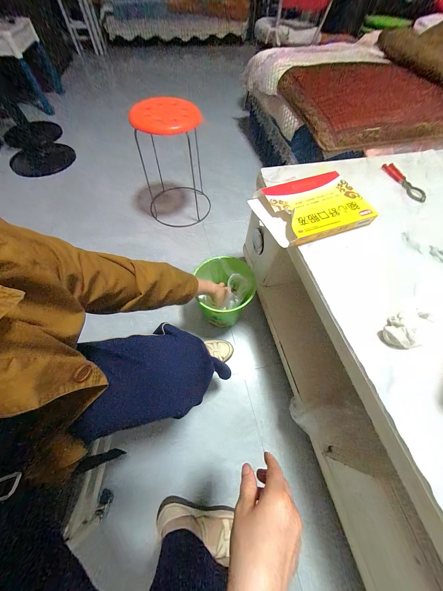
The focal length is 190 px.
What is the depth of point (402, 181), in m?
0.562
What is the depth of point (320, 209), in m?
0.473
